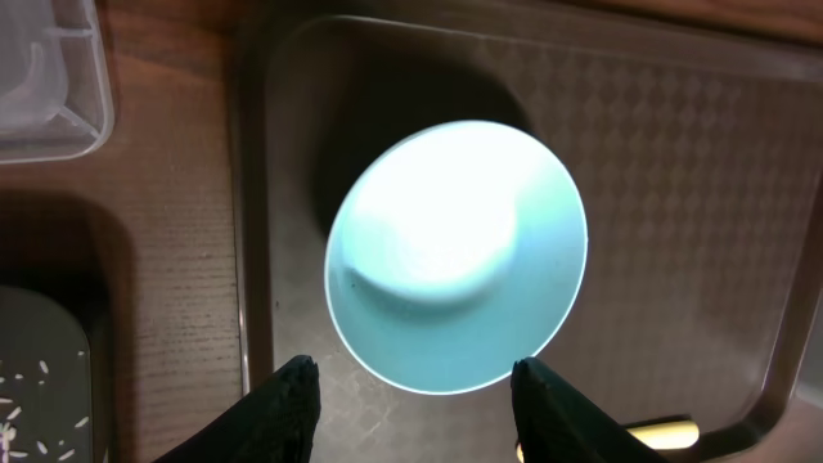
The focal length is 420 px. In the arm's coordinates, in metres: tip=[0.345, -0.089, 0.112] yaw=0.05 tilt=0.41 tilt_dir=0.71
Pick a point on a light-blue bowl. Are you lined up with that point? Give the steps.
Light-blue bowl: pixel (439, 333)
Where the gripper would land: (342, 265)
Gap right in the image: about 0.049 m
Gap up in the image: about -0.043 m
Image right, in the arm's axes = (cos(yaw), sin(yaw)) = (cos(0.05), sin(0.05)) = (0.999, 0.050)
Image up, in the arm's axes = (-sin(yaw), cos(yaw)) = (-0.050, 0.999)
Move = gap right * image right + gap up * image up = 0.049 * (0.999, 0.050) + (-0.043) * (-0.050, 0.999) = (0.051, -0.041) m
New position = tip + move = (0.345, -0.089) + (0.051, -0.041) = (0.396, -0.130) m
Distance to move = sqrt(0.051^2 + (-0.041)^2) = 0.065 m
Lined up (within 0.02 m)? 0.065 >= 0.02, so no
